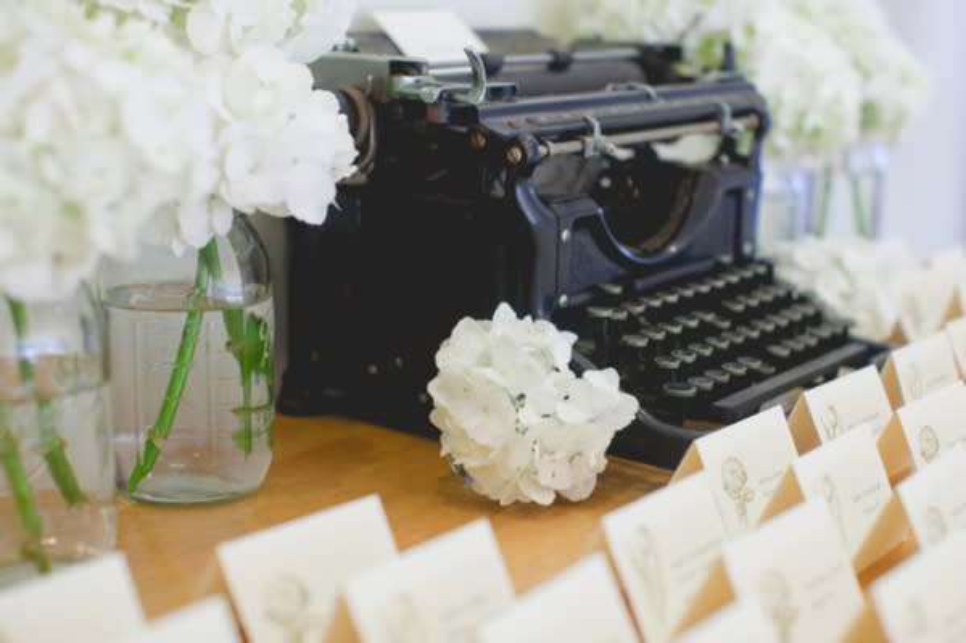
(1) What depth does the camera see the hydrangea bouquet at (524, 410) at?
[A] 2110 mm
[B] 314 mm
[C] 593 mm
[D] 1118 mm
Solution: D
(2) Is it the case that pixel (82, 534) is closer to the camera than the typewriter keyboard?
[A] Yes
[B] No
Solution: A
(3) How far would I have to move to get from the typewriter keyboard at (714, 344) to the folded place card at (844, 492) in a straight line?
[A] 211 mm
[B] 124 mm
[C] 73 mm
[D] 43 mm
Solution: A
